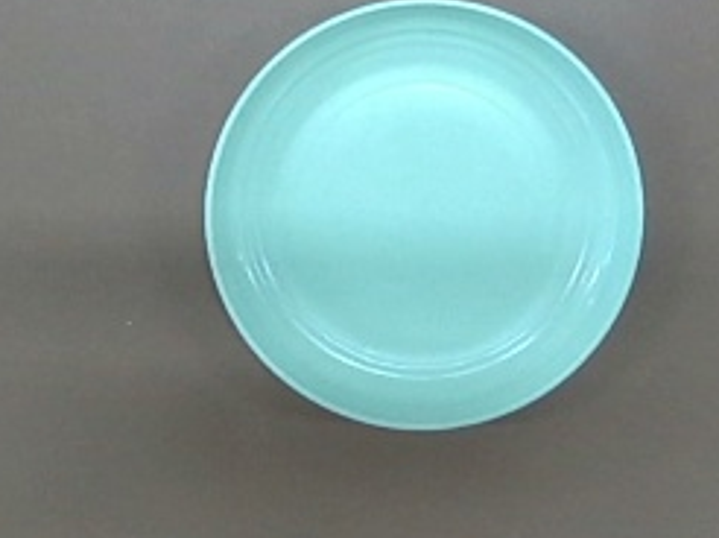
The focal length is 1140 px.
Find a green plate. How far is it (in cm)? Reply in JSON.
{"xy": [428, 194], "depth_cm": 53.0}
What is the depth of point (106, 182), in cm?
53.6
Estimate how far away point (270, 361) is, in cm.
51.8
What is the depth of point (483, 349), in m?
0.537
